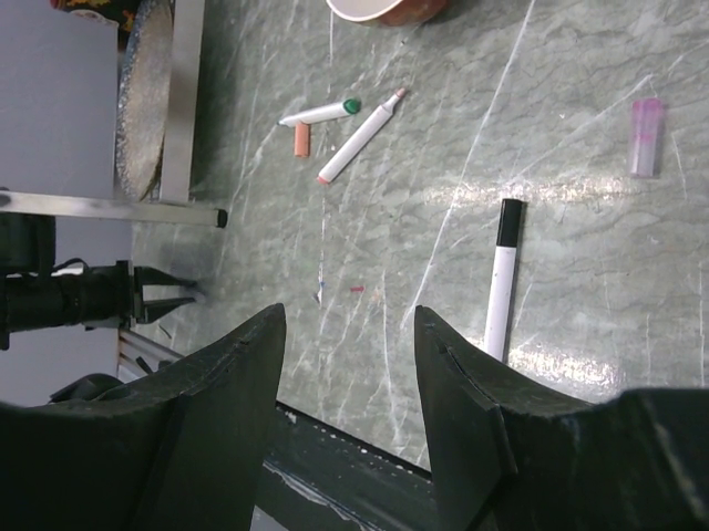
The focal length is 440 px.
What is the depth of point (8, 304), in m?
0.41
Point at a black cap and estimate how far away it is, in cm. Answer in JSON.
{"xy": [510, 222], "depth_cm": 27.3}
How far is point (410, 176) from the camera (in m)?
0.34
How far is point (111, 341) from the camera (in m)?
0.78
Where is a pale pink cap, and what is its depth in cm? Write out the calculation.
Pixel: (645, 118)
Opposite edges: (643, 177), (649, 97)
Span in pixels = √((649 − 643)² + (177 − 97)²) = 80 px
Real span ≈ 4.2 cm
Distance = focal length × real span ÷ span in pixels = 440 × 4.2 ÷ 80 = 23.1 cm
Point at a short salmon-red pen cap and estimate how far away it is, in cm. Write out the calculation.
Pixel: (300, 139)
Opposite edges: (302, 124), (302, 157)
Span in pixels = 157 − 124 = 33 px
Real span ≈ 3.2 cm
Distance = focal length × real span ÷ span in pixels = 440 × 3.2 ÷ 33 = 42.7 cm
